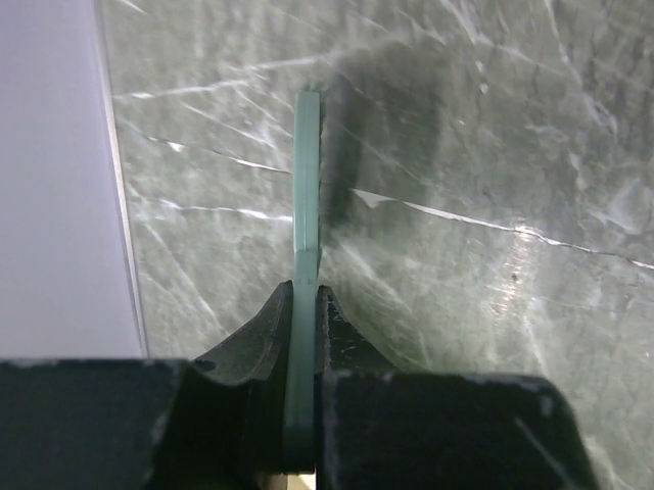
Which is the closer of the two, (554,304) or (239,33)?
(554,304)

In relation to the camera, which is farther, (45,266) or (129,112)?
(45,266)

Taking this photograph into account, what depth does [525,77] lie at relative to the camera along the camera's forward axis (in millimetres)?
188

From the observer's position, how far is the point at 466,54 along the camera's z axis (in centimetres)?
19.9

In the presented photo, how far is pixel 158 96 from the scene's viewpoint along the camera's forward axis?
1.132ft

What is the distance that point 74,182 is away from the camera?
1.369 ft

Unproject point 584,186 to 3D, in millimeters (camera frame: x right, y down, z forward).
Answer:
(123, -29, 188)

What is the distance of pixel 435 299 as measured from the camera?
253 millimetres

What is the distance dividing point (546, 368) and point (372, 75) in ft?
0.643

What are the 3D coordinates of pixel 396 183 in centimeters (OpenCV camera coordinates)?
(4.3, -3.9, 24.3)

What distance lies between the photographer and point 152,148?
1.226 feet

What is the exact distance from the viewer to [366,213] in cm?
26.3

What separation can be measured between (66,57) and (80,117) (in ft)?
0.182

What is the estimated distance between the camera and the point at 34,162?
0.382 metres

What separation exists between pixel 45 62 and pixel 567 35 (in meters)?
0.419

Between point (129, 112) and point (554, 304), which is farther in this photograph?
point (129, 112)

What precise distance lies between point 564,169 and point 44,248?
0.467 meters

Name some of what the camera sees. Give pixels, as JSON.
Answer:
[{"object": "blade", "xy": [308, 195]}]
